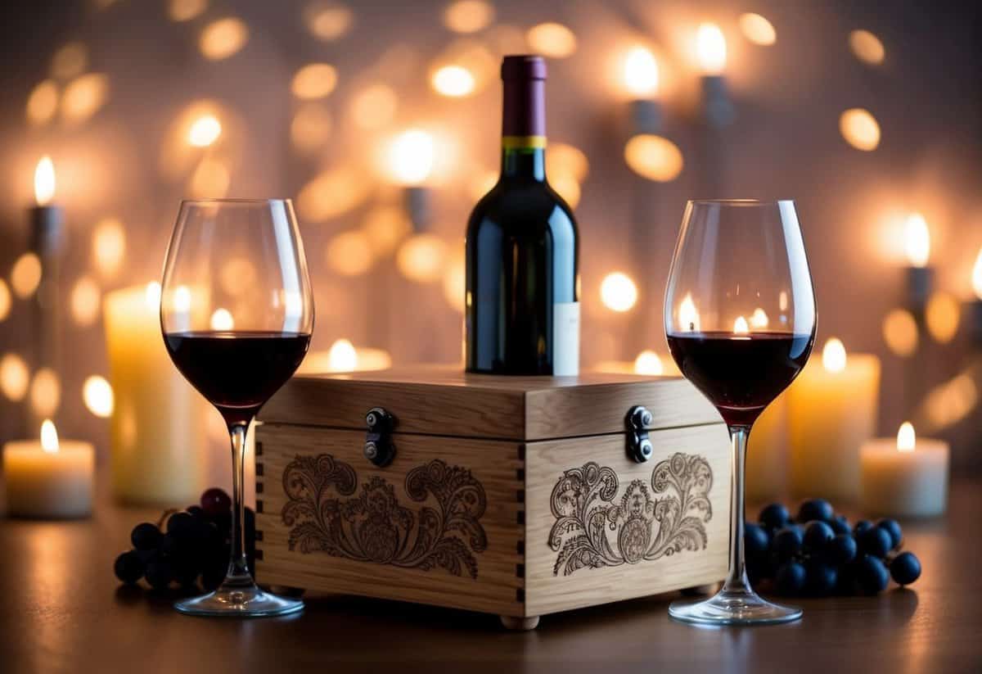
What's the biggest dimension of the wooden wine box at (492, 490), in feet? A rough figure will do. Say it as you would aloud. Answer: One foot.
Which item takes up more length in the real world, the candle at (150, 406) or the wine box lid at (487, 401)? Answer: The wine box lid.
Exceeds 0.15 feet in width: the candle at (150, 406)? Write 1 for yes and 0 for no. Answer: 1
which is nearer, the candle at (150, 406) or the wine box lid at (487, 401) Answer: The wine box lid.
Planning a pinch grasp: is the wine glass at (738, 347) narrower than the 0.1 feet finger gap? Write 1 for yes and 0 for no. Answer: 0
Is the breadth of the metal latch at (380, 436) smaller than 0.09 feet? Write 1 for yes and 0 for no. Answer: 1
